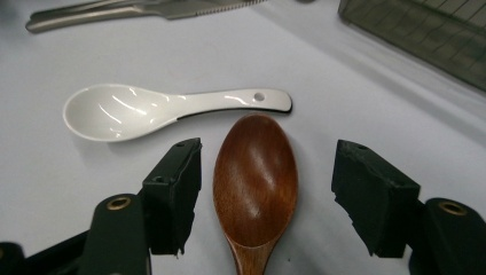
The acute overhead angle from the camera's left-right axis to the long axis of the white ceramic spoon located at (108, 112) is 1°.
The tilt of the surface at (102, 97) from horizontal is 24°.
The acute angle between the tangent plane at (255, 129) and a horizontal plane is 18°.
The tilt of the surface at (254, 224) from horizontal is 4°.
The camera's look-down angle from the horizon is 59°.
